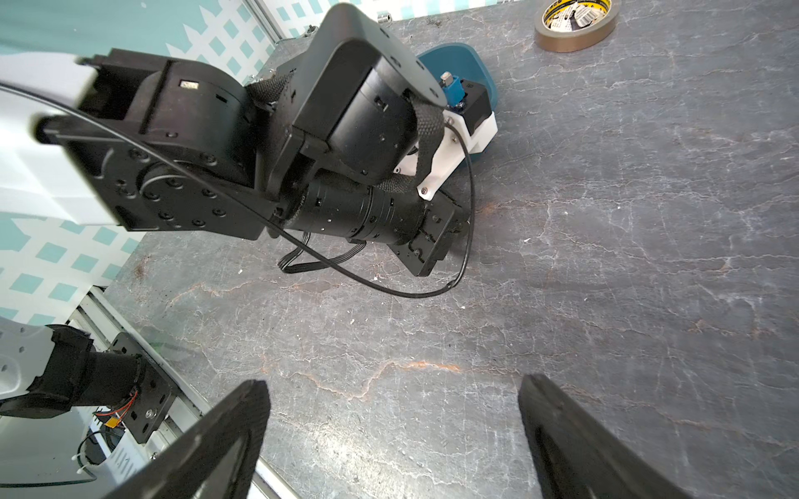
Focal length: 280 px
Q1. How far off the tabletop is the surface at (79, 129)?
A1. 10.4 inches.

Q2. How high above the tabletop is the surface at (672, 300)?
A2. 0.0 inches.

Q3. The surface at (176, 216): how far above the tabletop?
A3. 8.6 inches.

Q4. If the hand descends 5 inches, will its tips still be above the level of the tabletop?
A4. Yes.

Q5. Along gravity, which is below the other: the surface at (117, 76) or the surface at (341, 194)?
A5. The surface at (341, 194).

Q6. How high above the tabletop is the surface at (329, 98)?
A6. 8.7 inches.

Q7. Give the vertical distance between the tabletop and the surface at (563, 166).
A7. 0.0 inches.

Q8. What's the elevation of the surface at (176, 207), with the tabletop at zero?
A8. 8.8 inches.

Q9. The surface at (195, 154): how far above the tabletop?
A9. 9.3 inches.

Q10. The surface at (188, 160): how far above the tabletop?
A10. 9.3 inches.

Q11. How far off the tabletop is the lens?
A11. 11.6 inches.

